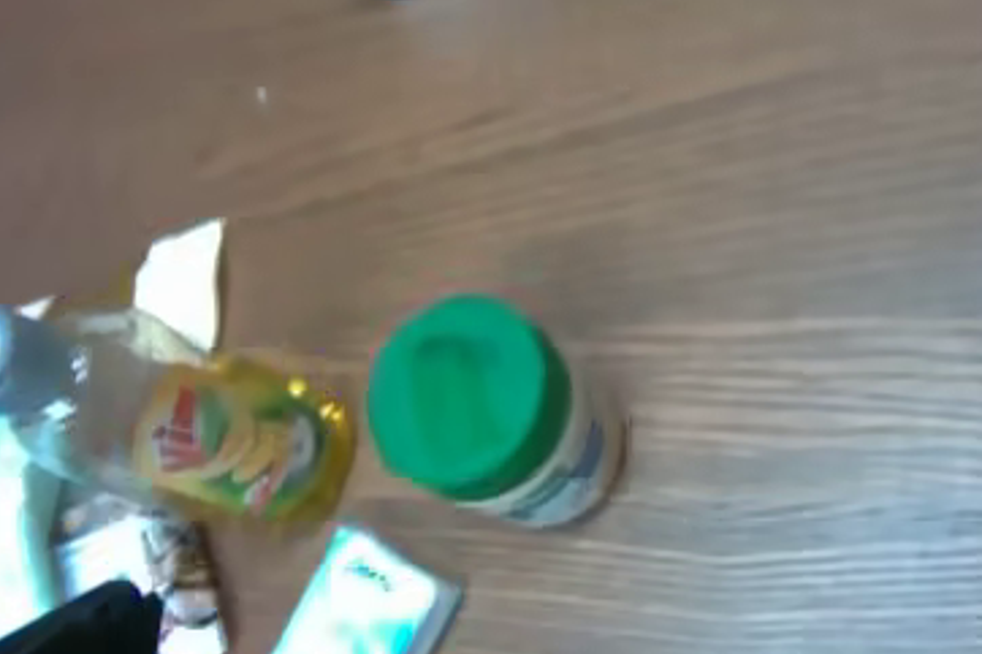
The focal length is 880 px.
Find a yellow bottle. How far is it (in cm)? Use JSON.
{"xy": [174, 424], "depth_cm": 30.2}
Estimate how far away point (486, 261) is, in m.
0.406
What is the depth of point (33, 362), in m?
0.264
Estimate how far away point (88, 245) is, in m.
0.499
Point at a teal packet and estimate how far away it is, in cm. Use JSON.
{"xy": [372, 614], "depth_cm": 32.9}
